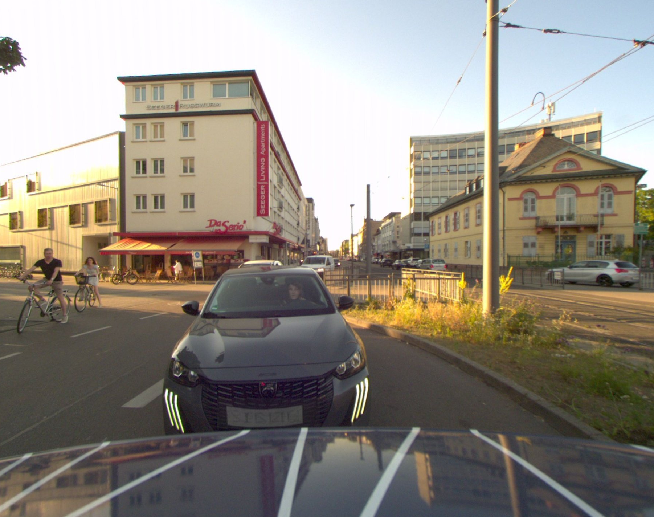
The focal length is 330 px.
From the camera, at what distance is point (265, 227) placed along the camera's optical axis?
30.2 metres

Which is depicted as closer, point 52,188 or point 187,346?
point 187,346

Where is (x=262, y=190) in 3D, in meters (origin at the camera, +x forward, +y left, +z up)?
(25.66, 5.23, 5.31)

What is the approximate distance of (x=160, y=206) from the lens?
25476 mm

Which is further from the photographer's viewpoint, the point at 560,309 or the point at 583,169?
the point at 583,169

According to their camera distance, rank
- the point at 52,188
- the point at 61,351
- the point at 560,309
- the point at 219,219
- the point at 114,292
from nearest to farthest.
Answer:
the point at 61,351 → the point at 560,309 → the point at 114,292 → the point at 219,219 → the point at 52,188

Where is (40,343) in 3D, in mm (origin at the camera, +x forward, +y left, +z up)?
(6465, 6033, -1778)

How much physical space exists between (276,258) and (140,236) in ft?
50.2

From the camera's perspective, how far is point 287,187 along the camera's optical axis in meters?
46.1

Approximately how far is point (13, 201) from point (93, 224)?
14.8 metres

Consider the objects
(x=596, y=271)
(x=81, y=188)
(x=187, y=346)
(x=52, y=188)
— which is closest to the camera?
(x=187, y=346)

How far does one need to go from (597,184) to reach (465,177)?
40.7m

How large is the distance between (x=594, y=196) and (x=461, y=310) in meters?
30.6

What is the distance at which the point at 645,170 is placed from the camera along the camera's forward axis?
97.7 ft

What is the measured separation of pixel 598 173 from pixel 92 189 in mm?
43758

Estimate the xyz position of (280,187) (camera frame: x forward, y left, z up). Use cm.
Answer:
(3854, 576, 824)

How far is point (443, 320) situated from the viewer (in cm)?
701

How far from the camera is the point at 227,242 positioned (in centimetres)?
2393

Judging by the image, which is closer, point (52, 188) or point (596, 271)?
point (596, 271)

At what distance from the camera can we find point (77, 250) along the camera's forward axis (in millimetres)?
27930

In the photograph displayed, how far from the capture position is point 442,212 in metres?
52.3

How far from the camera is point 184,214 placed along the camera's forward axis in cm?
2525

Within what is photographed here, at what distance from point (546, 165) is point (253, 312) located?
36098mm
